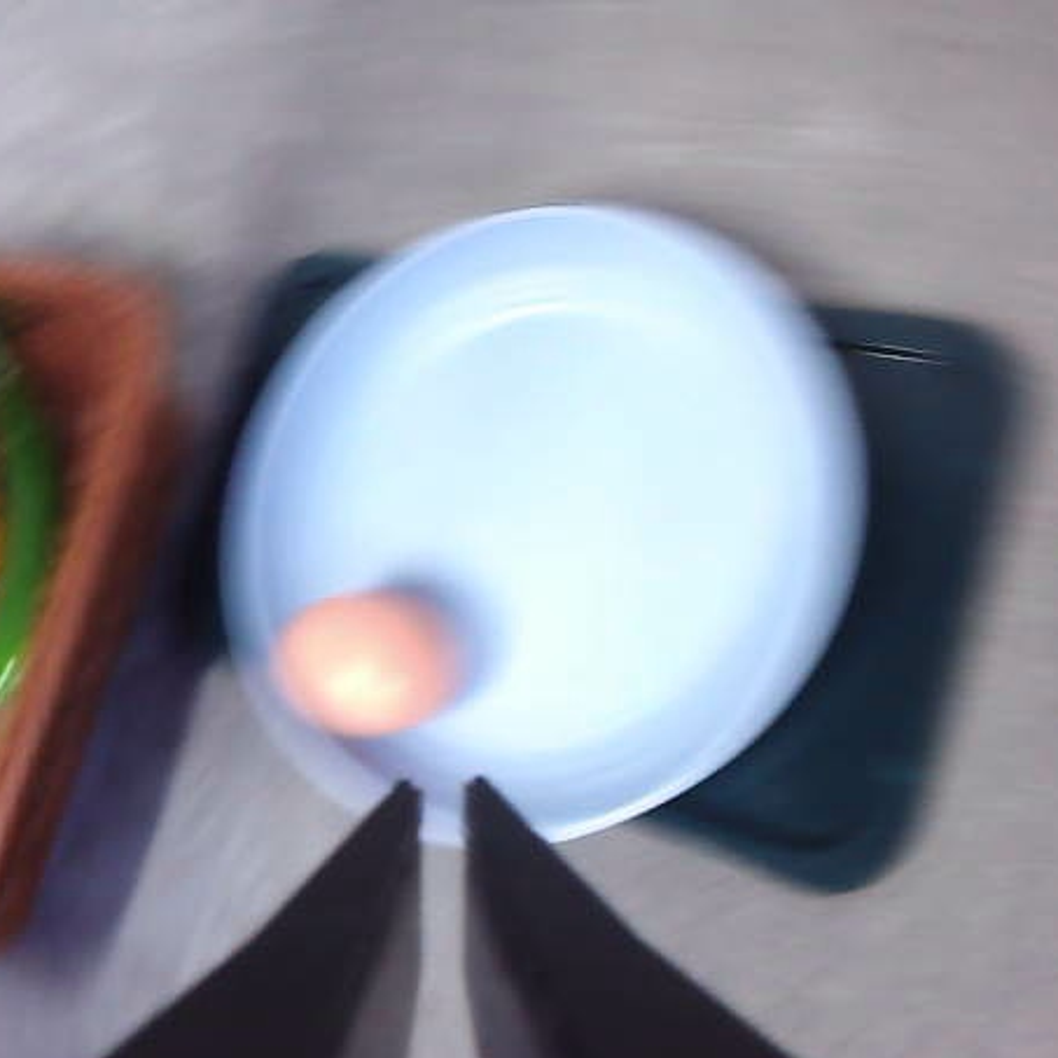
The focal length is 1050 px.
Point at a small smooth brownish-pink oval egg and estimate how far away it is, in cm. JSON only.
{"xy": [363, 664], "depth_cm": 31.4}
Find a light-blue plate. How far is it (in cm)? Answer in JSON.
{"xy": [566, 421], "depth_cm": 34.2}
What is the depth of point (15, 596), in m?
0.382
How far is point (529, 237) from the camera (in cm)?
34.0
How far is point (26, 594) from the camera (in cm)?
38.3
